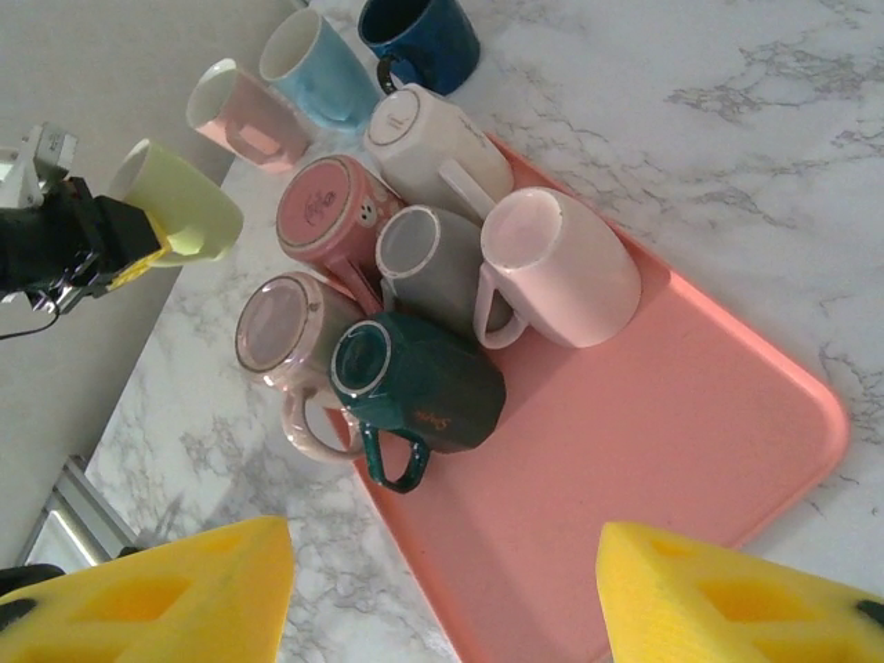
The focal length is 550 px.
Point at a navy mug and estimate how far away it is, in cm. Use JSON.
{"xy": [421, 35], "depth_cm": 46.7}
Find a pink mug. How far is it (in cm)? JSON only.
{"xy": [235, 111], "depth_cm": 54.9}
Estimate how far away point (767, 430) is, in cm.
29.9
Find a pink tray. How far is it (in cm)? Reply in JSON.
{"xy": [663, 456], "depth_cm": 32.4}
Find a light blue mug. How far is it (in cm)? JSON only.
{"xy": [325, 69], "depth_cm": 51.7}
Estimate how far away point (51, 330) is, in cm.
65.1
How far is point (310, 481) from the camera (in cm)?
47.2
